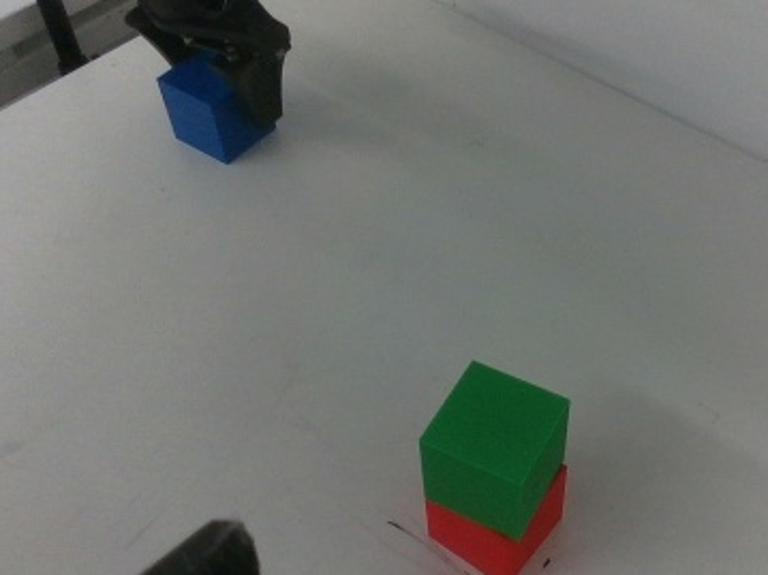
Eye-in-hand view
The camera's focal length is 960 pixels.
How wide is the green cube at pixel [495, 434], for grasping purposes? 2.4 inches.
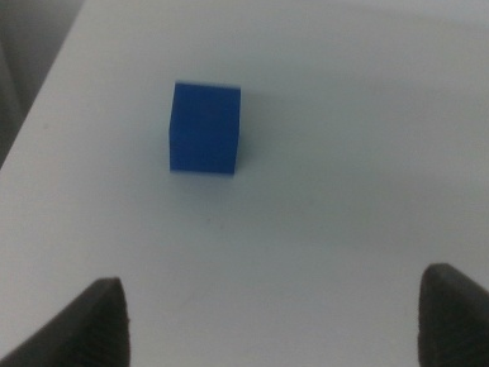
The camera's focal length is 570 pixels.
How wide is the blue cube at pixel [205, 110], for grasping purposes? 1.9 inches.
